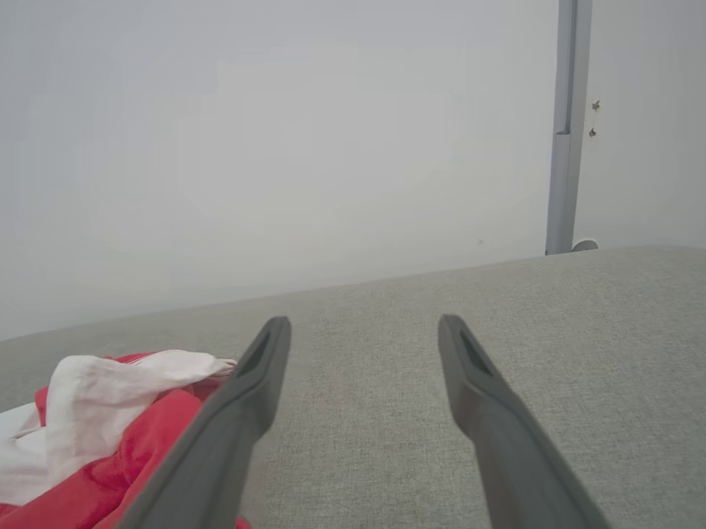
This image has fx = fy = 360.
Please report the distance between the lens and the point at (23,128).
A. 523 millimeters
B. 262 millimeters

A. 523 millimeters

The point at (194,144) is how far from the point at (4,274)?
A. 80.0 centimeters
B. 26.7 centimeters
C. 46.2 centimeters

C. 46.2 centimeters

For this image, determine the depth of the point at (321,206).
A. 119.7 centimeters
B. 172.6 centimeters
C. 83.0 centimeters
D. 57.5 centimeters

D. 57.5 centimeters

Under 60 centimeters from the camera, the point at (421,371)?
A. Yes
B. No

A. Yes

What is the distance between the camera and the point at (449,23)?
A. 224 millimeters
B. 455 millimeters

B. 455 millimeters

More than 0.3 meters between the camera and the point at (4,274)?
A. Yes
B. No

A. Yes

